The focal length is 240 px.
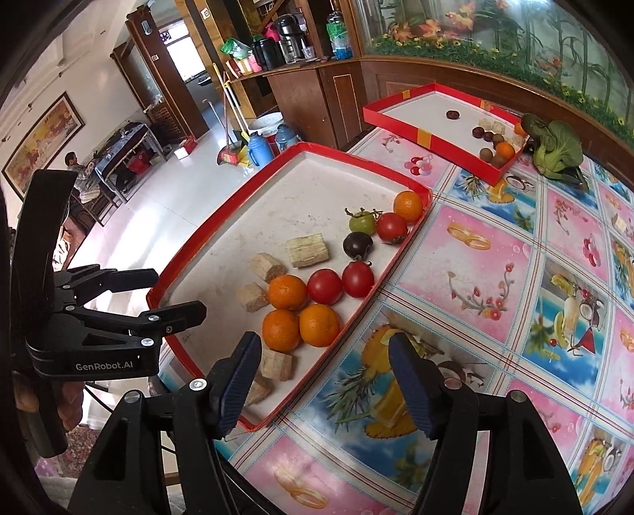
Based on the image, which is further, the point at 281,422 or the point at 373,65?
the point at 373,65

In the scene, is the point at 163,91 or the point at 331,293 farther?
the point at 163,91

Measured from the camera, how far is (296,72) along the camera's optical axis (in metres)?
1.032

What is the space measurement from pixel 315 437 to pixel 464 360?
14.2cm

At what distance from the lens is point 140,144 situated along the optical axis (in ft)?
8.340

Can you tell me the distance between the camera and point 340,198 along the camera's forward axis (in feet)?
0.937

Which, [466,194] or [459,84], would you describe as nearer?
[466,194]

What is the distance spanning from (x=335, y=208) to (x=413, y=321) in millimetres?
155

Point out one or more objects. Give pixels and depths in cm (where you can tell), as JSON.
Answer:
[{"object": "floral tablecloth", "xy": [495, 258], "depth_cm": 21.2}, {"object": "red-rimmed white tray", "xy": [222, 222], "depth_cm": 28.2}, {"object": "dark plum", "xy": [358, 246], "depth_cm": 22.6}, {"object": "leafy green vegetable", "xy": [555, 149]}, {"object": "green fruit", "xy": [361, 222], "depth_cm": 23.8}]

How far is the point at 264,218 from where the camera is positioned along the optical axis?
0.289 m

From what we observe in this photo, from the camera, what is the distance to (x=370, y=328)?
0.211 meters

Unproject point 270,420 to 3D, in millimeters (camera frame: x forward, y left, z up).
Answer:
(167, 42, -119)

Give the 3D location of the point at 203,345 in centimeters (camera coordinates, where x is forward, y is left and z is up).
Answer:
(22.2, 12.4, -7.5)

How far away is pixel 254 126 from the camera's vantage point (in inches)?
61.48

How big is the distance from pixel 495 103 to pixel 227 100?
1.866 meters

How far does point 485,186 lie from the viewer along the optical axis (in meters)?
0.263

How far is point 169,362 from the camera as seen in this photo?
221 mm

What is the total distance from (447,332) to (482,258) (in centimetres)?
9.2
